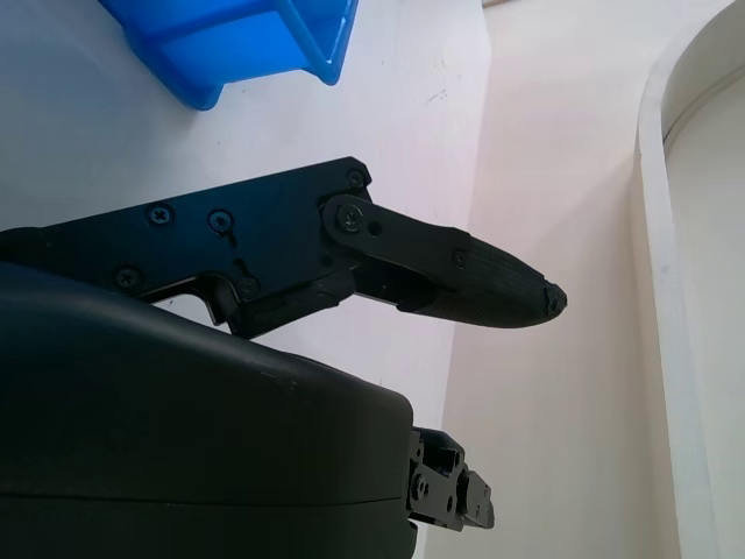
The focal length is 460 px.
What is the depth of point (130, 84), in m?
0.178
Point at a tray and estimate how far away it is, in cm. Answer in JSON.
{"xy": [233, 40], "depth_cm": 16.3}
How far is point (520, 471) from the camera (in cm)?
64.4
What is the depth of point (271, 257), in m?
0.084
